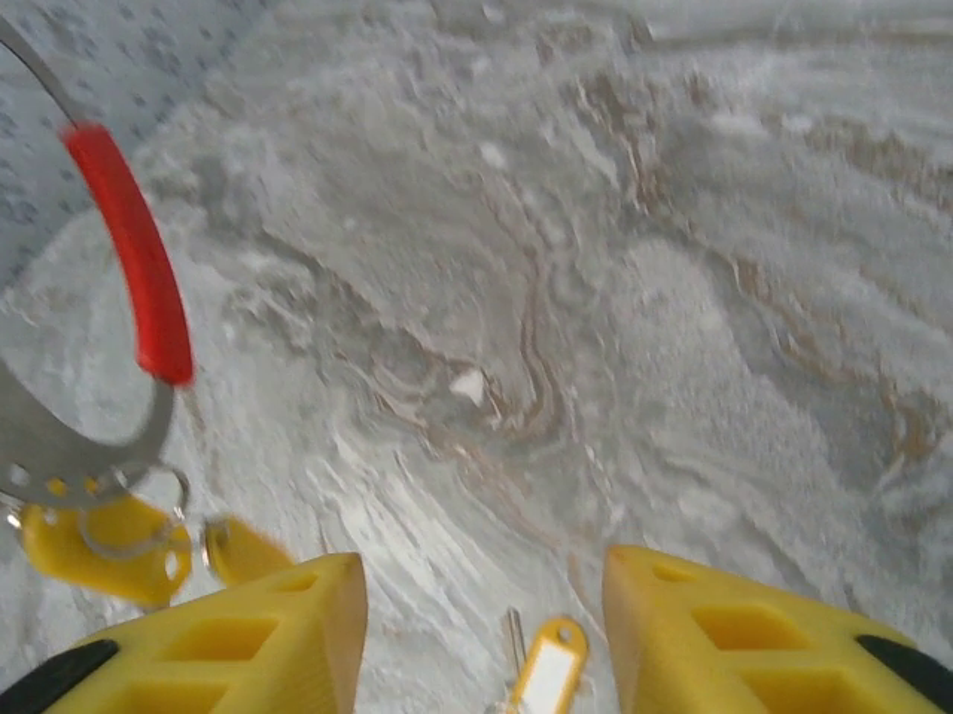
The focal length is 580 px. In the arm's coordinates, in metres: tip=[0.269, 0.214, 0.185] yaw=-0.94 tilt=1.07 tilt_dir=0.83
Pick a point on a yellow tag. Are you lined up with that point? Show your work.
Yellow tag: at (547, 683)
Where the gripper would land if it went straight down: (638, 674)
Offset right in the picture: about -0.036 m
Offset up in the picture: about -0.002 m
Picture right, in the arm's axes = (cos(yaw), sin(yaw)) = (cos(-0.94), sin(-0.94)) = (0.590, -0.808)
Picture up, in the arm's axes = (-sin(yaw), cos(yaw)) = (0.808, 0.590)
Move = offset right * picture right + offset up * picture up = -0.036 * (0.590, -0.808) + (-0.002) * (0.808, 0.590) = (-0.023, 0.028) m
Target = tip + move = (0.269, 0.214) + (-0.023, 0.028) = (0.246, 0.242) m
Length of the move = sqrt((-0.023)^2 + 0.028^2) = 0.036 m
Lined up (within 0.02 m)? 0.036 >= 0.02, so no
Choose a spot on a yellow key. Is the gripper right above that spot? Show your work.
Yellow key: at (146, 579)
Where the gripper would land if it went straight down: (638, 674)
Offset right in the picture: about -0.091 m
Offset up in the picture: about 0.011 m
Picture right, in the arm's axes = (cos(yaw), sin(yaw)) = (cos(-0.94), sin(-0.94)) = (0.590, -0.808)
Picture up, in the arm's axes = (-sin(yaw), cos(yaw)) = (0.808, 0.590)
Move = offset right * picture right + offset up * picture up = -0.091 * (0.590, -0.808) + 0.011 * (0.808, 0.590) = (-0.045, 0.080) m
Target = tip + move = (0.269, 0.214) + (-0.045, 0.080) = (0.224, 0.294) m
Length of the move = sqrt((-0.045)^2 + 0.080^2) = 0.092 m
Lined up (within 0.02 m)? 0.092 >= 0.02, so no
